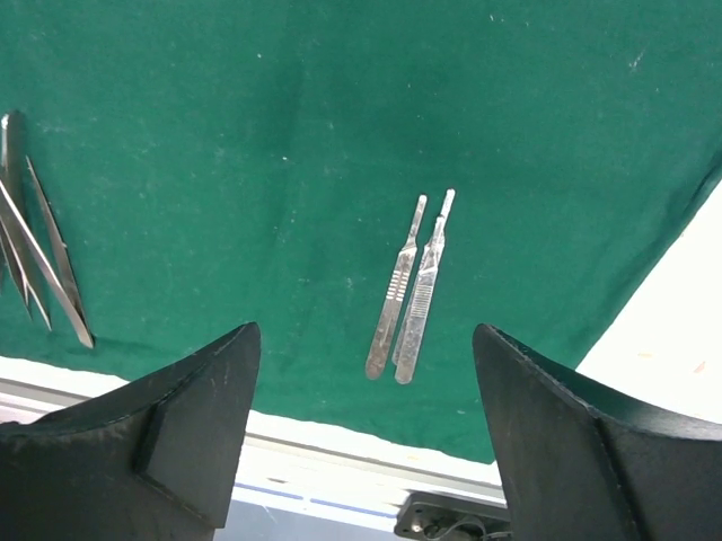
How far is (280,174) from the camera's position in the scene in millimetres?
211

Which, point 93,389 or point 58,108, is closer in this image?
point 58,108

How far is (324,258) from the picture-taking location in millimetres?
239

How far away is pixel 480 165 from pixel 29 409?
394 millimetres

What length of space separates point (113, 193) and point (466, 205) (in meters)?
0.178

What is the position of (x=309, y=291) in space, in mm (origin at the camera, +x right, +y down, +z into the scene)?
(-34, 8, 254)

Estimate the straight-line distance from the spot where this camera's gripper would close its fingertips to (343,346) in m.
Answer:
0.132

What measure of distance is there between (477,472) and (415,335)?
167mm

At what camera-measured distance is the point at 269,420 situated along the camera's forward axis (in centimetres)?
33.9

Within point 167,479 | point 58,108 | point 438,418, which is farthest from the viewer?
point 438,418

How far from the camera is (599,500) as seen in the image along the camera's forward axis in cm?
6.8

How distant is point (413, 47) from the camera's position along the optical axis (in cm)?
17.3

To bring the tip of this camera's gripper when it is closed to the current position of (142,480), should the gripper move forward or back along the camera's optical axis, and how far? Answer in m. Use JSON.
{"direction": "back", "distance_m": 0.077}

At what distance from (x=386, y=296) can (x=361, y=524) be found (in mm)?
288

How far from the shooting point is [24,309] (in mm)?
283

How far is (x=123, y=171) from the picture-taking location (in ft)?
0.713

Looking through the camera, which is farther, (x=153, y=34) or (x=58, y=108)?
(x=58, y=108)

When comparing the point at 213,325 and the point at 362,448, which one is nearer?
the point at 213,325

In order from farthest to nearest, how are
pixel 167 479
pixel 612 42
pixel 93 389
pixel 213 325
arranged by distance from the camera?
pixel 93 389 > pixel 213 325 > pixel 612 42 > pixel 167 479

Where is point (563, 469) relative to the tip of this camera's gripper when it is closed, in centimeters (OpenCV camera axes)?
(3.7, 1.7, -6.9)

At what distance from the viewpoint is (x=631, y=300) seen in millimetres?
241

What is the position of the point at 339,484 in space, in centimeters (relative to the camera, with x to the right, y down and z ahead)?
(-2.7, 18.2, 38.9)

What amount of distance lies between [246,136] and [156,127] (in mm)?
42

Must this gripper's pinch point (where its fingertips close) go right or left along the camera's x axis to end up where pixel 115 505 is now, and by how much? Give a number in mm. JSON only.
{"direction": "left", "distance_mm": 37}

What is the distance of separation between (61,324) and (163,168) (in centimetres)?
15.1

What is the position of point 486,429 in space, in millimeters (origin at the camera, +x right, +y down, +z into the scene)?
(83, 108, 315)

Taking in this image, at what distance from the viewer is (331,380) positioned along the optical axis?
0.298m
